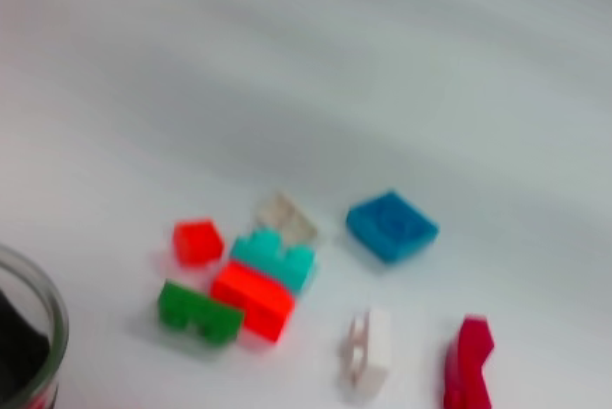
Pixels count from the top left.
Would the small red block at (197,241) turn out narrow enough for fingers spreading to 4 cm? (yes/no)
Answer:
Yes.
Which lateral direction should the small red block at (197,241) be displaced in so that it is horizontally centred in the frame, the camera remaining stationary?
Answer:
right
